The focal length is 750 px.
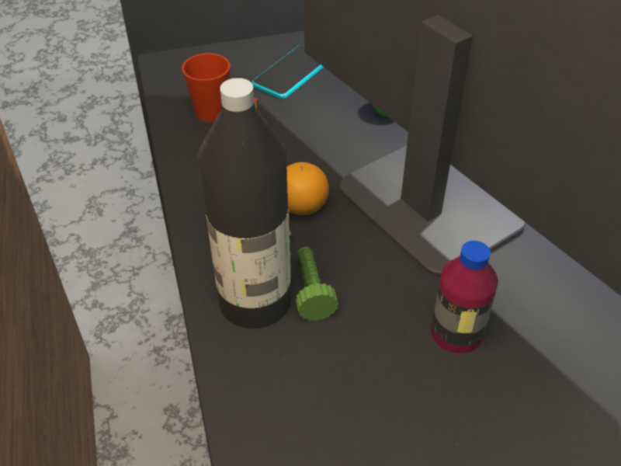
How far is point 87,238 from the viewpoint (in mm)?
2131

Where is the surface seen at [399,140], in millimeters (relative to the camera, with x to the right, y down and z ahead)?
(133, -139, 1127)

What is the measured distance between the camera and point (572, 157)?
768 mm

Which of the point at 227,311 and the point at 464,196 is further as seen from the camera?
the point at 464,196

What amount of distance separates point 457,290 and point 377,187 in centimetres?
28.4

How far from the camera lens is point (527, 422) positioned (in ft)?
2.62

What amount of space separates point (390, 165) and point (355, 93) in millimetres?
193

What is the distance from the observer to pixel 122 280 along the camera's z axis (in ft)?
6.63

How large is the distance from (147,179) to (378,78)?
1.44m

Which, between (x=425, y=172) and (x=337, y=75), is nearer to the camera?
(x=425, y=172)

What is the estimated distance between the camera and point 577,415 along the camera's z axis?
2.642 ft

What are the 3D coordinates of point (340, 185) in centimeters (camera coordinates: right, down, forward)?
(4.2, -6.6, 104.5)

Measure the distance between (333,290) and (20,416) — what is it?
0.51m

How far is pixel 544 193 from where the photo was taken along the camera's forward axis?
2.709ft

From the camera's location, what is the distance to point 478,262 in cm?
77.0

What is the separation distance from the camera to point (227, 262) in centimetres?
81.0

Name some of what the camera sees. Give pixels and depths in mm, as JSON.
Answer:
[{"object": "bottle", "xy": [247, 210], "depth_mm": 745}, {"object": "phone", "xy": [287, 74], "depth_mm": 1232}, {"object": "cup", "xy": [206, 88], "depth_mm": 1105}, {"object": "bolt", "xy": [313, 293], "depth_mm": 861}]

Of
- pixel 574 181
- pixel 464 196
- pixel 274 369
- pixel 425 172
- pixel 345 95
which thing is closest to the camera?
pixel 574 181
